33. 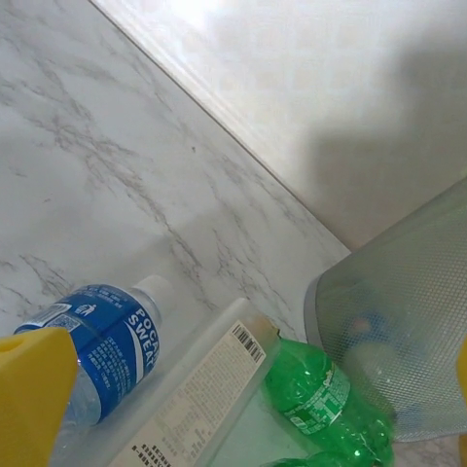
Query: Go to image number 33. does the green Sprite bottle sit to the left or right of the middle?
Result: right
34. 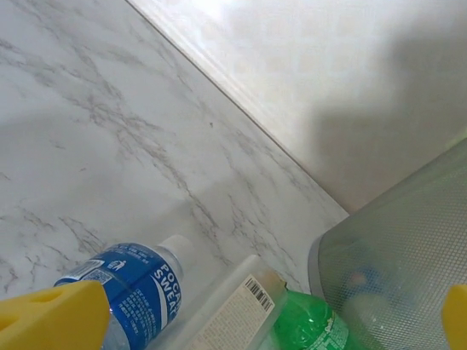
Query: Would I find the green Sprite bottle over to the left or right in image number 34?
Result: right
